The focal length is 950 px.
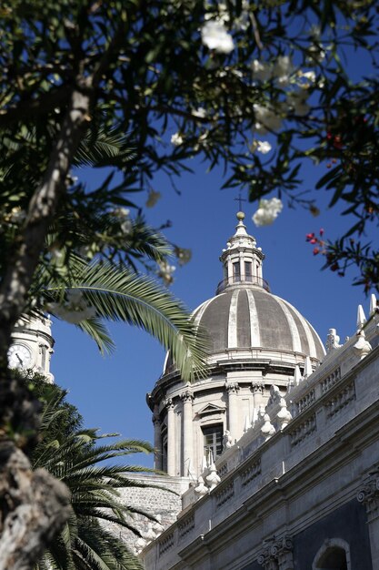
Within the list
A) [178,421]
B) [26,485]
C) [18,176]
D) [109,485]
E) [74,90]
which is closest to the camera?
[26,485]

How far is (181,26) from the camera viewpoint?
674 centimetres

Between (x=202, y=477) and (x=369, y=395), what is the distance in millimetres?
11478

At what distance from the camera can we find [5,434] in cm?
573

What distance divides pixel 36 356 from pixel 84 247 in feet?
159

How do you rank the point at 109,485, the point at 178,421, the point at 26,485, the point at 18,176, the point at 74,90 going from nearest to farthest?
the point at 26,485, the point at 74,90, the point at 18,176, the point at 109,485, the point at 178,421

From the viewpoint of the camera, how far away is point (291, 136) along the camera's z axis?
6.71 meters

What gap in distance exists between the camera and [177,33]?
22.8 feet

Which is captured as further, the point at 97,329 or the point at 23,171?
the point at 97,329

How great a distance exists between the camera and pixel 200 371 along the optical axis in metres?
11.8

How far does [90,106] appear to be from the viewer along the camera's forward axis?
6.87 m

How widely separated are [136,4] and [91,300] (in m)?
5.93

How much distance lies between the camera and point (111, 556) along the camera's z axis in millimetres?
17125

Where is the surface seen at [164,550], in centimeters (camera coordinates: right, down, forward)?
(-78, 815, 2920)

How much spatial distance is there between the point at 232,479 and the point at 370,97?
60.5ft

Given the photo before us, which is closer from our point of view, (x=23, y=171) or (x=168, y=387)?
(x=23, y=171)

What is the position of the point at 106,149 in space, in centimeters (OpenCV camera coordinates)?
(-101, -165, 1161)

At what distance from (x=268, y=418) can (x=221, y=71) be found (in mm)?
16974

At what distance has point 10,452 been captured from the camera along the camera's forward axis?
5.54m

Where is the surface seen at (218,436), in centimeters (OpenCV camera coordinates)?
(147, 765, 4800)

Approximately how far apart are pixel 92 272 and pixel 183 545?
1665cm

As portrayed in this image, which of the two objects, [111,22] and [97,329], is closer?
[111,22]

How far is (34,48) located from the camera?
7.43m
